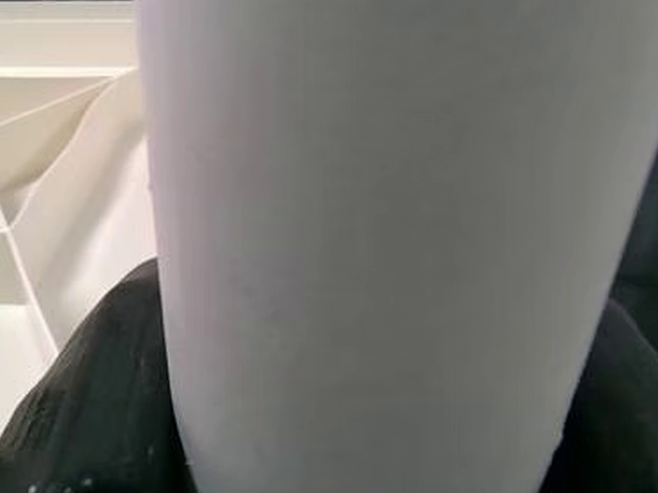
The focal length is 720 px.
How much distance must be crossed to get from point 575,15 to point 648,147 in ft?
0.049

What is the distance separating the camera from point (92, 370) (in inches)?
2.44

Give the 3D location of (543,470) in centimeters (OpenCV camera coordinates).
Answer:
(1.8, 1.9, 6.3)

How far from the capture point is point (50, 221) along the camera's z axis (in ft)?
0.982

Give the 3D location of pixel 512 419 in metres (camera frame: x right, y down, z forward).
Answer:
(0.014, 0.013, 0.056)

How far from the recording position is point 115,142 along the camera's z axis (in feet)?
1.271

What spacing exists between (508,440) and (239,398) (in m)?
0.021

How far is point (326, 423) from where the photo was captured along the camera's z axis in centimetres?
5.3

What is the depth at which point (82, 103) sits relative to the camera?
0.389 m

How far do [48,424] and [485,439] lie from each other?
0.114ft

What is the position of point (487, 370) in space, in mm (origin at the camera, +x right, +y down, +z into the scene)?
(11, 9, 53)

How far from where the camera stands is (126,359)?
0.206 ft

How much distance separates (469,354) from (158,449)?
1.03 inches

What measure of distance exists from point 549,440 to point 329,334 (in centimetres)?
2.2

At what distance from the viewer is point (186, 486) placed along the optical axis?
64mm

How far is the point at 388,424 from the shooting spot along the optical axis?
0.053 metres

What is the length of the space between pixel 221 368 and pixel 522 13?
3.3cm

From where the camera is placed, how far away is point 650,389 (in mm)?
63
